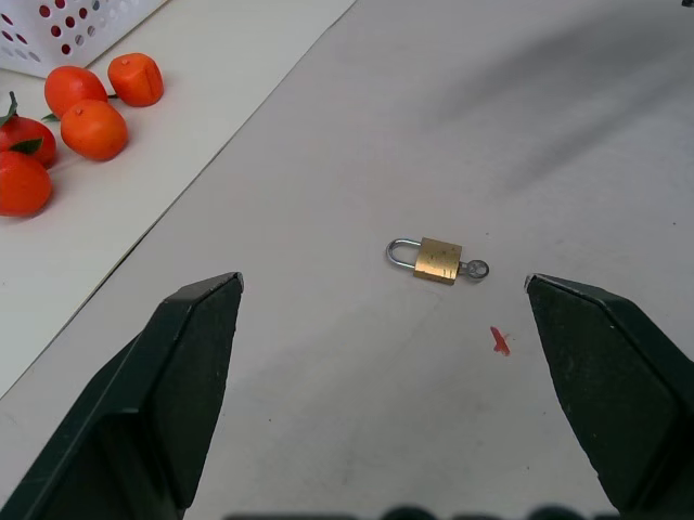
Query: Under 2.8 cm from the camera, the point at (145,495)?
Result: No.
Query: Please tell me whether the point at (219,235) or the point at (338,458) is farther from the camera.
Result: The point at (219,235).
Query: Camera distance of the tiny red fleck at pixel (499,340)? [cm] A rough figure will do.
Result: 20 cm.
